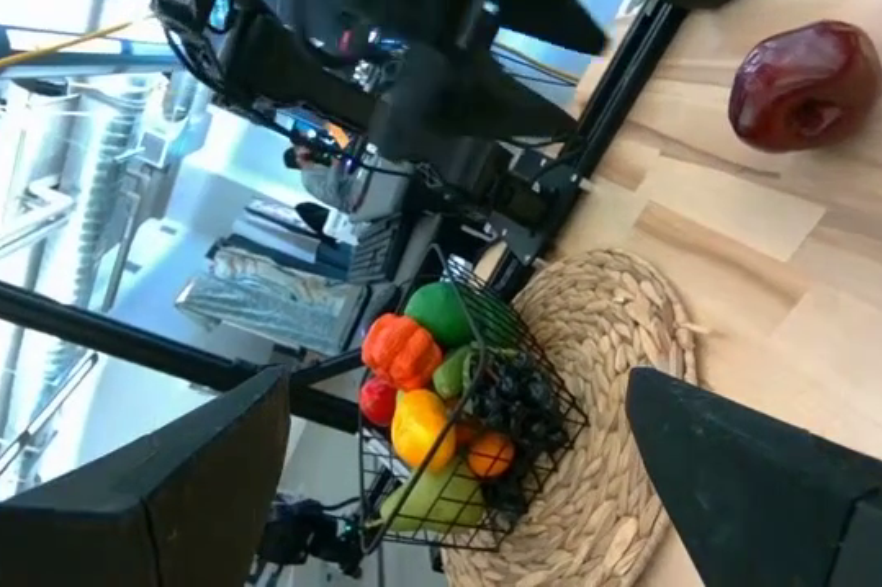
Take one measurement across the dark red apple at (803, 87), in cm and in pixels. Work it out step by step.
Real span ≈ 7.5 cm
Opposite edges: (785, 31), (823, 146)
Span in pixels = √((823 - 785)² + (146 - 31)²) = 121 px
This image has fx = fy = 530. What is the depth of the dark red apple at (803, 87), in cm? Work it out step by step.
Depth = focal length × real span / span in pixels = 530 × 7.5 / 121 = 32.9 cm
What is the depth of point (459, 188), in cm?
60.7
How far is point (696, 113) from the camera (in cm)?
49.3
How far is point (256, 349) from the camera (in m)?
5.328
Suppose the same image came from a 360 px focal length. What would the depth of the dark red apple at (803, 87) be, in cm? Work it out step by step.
Depth = focal length × real span / span in pixels = 360 × 7.5 / 121 = 22.3 cm
